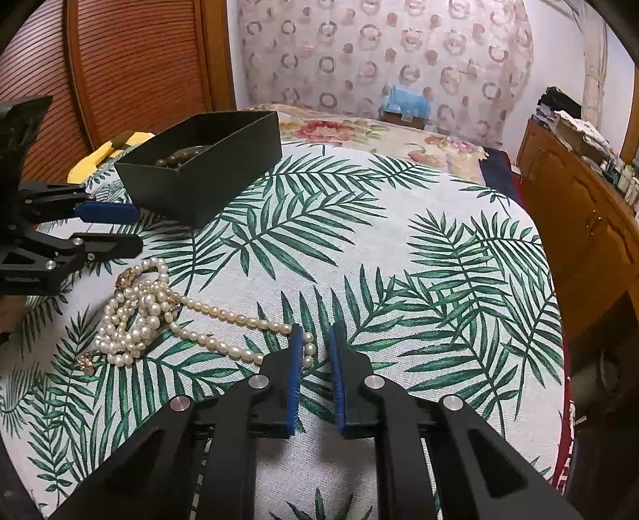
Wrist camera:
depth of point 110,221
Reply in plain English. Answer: Approximately 15.3cm.
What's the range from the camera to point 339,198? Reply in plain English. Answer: The depth is 21.0cm.
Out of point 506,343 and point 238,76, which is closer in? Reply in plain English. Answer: Point 506,343 is closer.
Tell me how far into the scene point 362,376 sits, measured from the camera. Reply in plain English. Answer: 8.3cm or so.
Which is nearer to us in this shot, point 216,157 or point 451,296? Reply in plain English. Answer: point 451,296
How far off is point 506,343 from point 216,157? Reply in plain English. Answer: roughly 23.9cm
